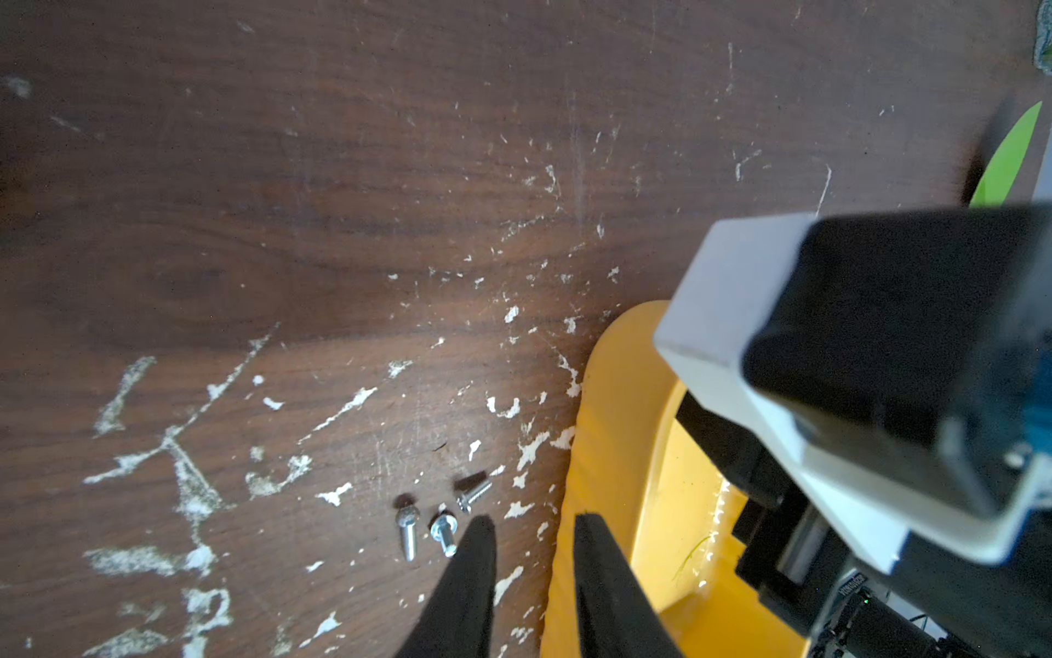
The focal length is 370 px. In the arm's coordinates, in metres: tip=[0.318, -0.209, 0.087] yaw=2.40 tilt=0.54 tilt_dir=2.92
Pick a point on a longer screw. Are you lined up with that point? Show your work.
Longer screw: at (473, 494)
Spot straight below the gripper: (451, 416)
Error right in the image ≈ 0.008 m
Error up in the image ≈ -0.036 m
Image right, in the arm's axes = (cos(yaw), sin(yaw)) = (cos(2.40), sin(2.40)) = (-0.737, 0.675)
Image up, in the arm's axes = (-sin(yaw), cos(yaw)) = (-0.675, -0.737)
Move = error right × image right + error up × image up = 0.008 × (-0.737, 0.675) + (-0.036) × (-0.675, -0.737) = (0.018, 0.032) m
Goal = tip + move = (0.318, -0.209) + (0.018, 0.032) = (0.336, -0.177) m
Length of the move = √(0.018² + 0.032²) = 0.037 m
Lined up (within 0.02 m)? 0.037 ≥ 0.02, so no
